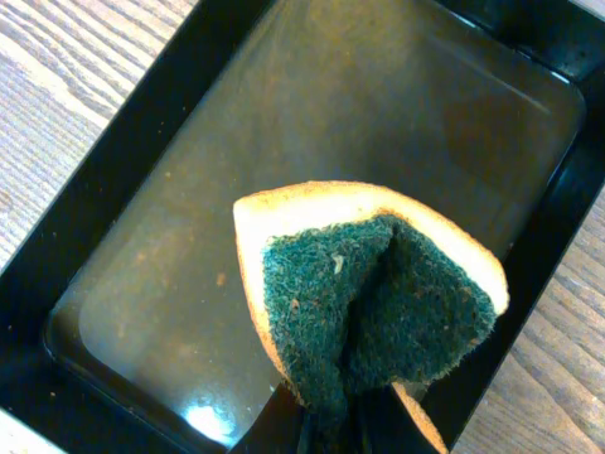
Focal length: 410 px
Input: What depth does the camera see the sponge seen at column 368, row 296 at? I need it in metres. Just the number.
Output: 0.077
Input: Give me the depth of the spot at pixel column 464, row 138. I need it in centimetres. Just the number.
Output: 20.2
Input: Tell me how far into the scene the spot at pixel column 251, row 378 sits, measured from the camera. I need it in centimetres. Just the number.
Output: 19.7
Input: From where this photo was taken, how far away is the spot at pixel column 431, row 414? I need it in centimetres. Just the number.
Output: 17.6
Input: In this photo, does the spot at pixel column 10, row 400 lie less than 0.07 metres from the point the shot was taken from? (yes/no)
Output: No.
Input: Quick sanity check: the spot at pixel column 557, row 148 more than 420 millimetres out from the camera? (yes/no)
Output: No.
